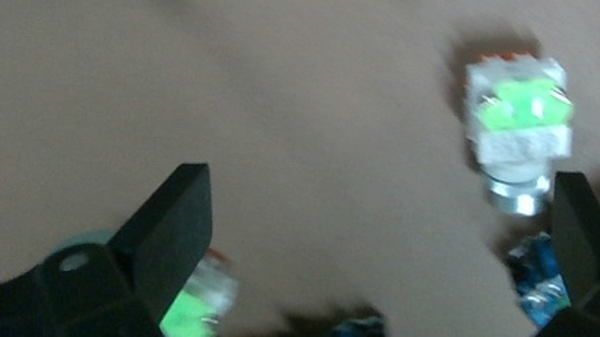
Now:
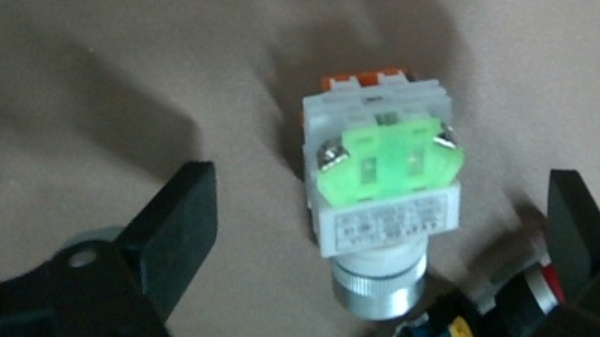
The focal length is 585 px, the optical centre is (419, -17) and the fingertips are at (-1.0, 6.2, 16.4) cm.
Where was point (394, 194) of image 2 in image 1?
[525, 126]
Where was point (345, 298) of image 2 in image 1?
[491, 198]
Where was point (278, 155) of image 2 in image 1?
[449, 106]
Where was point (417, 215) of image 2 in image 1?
[539, 142]
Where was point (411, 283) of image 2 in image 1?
[533, 193]
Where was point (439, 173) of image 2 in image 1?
[554, 115]
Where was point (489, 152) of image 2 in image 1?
[591, 115]
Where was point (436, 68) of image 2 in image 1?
[553, 52]
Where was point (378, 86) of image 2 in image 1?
[514, 61]
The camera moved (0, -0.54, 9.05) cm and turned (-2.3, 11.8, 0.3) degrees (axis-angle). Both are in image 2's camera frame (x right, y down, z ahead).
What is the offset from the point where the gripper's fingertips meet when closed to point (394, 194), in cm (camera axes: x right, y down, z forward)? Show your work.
In image 1: (525, 126)
Lens distortion: small
Corrected for the turn = (525, 126) rotated by (2.3, -11.8, -0.3) degrees = (404, 99)
Shift in y = 99 - 194 = -95 px
Pixels from centre = 99 - (-17) = 116 px
Depth = (focal length · move down - pixels from centre · move ahead) / shift = (585 · (-0.54) - 116 · 9.05) / (-95) = (-315.9 - 1049.8) / (-95) = -1365.7 / (-95) = 14.4 cm
Right of the camera = (x - centre x) · depth / focal length = (394 - 419) · 14.4 / 585 = -0.6 cm
Down from the camera = (y - centre y) · depth / focal length = (194 - (-17)) · 14.4 / 585 = 5.2 cm
From the fingertips = (right, down, depth) - fingertips = (-0.6, 5.2, 14.4) - (-1.0, 6.2, 16.4) = (0.4, -1.0, -2.0) cm
Would closing now pinch that exact spot? maybe
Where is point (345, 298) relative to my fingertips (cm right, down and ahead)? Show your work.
In image 1: (491, 198)
Lens distortion: small
Corrected for the turn = (491, 198) rotated by (2.3, -11.8, -0.3) degrees = (371, 171)
Shift in y = 171 - 298 = -127 px
Pixels from centre = 171 - (-17) = 188 px
Depth = (focal length · move down - pixels from centre · move ahead) / shift = (585 · (-0.54) - 188 · 9.05) / (-127) = (-315.9 - 1701.4) / (-127) = -2017.3 / (-127) = 15.9 cm
Right of the camera = (x - centre x) · depth / focal length = (345 - 419) · 15.9 / 585 = -2.0 cm
Down from the camera = (y - centre y) · depth / focal length = (298 - (-17)) · 15.9 / 585 = 8.6 cm
From the fingertips = (right, down, depth) - fingertips = (-2.0, 8.6, 15.9) - (-1.0, 6.2, 16.4) = (-1.0, 2.4, -0.5) cm
Would closing now pinch that exact spot? no
